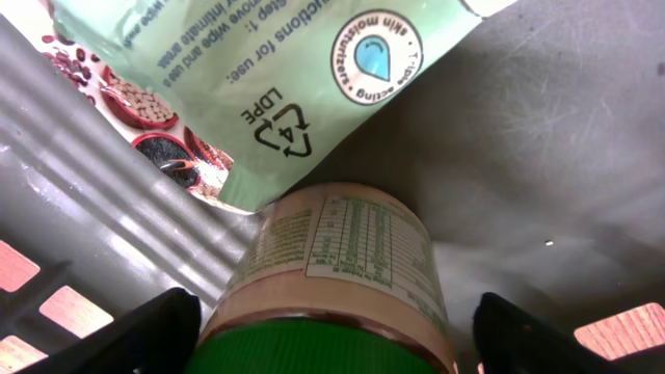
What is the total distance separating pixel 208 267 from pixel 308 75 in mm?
127

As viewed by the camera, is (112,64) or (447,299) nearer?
(112,64)

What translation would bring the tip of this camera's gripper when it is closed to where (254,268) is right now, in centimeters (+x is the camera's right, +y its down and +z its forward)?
(-1.9, -1.3, -1.1)

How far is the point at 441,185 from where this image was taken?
0.382 ft

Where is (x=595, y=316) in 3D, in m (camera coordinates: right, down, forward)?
(0.090, 0.044, 0.114)

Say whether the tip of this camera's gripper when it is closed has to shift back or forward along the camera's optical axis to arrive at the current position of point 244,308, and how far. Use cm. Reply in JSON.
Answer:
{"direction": "back", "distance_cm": 2.3}

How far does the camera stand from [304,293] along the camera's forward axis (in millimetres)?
70

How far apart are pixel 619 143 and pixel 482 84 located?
0.047 meters

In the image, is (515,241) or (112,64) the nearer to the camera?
(112,64)

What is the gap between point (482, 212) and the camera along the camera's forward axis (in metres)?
0.119

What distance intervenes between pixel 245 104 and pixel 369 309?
0.151 feet

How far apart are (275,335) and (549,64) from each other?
0.100 m

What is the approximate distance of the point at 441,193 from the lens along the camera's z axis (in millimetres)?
118

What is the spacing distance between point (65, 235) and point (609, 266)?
0.704 ft

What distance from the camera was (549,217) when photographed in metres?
0.117

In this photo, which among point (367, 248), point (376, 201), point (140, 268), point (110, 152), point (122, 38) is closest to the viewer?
point (122, 38)

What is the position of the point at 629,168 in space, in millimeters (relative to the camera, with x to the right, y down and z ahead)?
(93, -6, 105)

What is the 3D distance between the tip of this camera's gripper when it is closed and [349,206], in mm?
29

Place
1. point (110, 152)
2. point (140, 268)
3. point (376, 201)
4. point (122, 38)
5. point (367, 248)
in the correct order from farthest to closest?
point (140, 268), point (110, 152), point (376, 201), point (367, 248), point (122, 38)

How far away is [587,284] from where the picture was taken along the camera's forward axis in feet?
0.395

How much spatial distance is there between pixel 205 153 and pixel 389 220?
0.194 feet

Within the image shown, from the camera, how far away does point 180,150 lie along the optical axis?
10.1 centimetres

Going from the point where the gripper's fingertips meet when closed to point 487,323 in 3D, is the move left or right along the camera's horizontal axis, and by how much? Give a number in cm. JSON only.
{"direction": "right", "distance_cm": 4.1}

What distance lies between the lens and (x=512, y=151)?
0.107m

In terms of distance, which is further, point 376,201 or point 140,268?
point 140,268

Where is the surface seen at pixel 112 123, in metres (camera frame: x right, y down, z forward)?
(-0.061, -0.018, 0.093)

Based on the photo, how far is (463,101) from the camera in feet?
0.335
